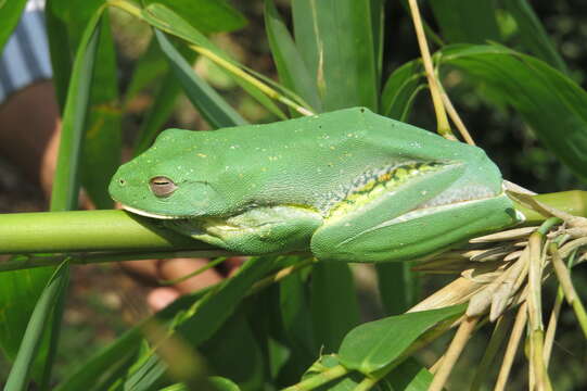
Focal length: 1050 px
The green leaf at [75, 120] is how far from the camera?
[A] 8.8 cm
[B] 23.1 cm
[C] 37.4 cm
[D] 14.3 cm

B

